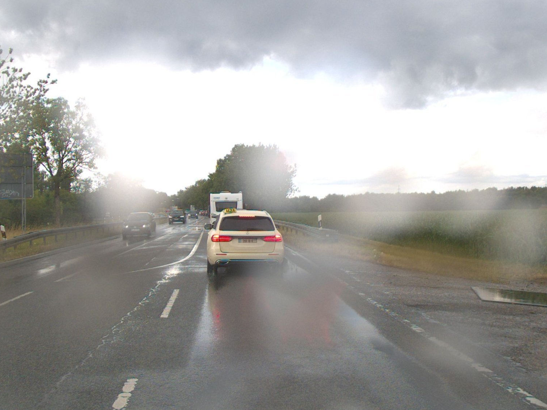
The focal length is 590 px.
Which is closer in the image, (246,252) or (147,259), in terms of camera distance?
(246,252)

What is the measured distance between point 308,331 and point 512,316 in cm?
351

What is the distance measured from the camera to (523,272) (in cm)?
1686

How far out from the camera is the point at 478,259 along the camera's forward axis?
22446mm

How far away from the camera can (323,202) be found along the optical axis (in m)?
22.6

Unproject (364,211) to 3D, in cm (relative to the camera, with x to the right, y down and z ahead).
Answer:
(850, 63, 5523)

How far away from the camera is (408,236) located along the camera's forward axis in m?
35.2

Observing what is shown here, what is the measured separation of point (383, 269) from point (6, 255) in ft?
47.6

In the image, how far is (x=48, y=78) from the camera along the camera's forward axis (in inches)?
1357

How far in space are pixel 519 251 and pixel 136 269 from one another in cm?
1402

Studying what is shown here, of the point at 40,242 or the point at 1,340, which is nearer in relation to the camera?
the point at 1,340

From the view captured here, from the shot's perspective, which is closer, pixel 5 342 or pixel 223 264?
pixel 5 342

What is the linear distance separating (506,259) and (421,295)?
12162 mm

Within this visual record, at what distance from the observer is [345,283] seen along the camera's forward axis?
11.9m

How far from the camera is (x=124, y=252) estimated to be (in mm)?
21434

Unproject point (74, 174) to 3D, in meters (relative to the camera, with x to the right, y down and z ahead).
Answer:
(-16.86, -2.47, 48.94)

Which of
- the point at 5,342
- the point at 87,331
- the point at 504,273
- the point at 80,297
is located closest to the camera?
the point at 5,342

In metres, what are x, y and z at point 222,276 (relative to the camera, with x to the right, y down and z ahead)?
(-1.15, 1.54, 13.22)

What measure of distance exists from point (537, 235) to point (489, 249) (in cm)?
277

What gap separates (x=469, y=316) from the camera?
8580 millimetres

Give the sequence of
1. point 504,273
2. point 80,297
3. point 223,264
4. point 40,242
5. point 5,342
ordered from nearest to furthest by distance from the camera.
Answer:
point 5,342 < point 80,297 < point 223,264 < point 504,273 < point 40,242

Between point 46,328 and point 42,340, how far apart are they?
2.48 ft

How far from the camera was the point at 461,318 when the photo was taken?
8.48 meters
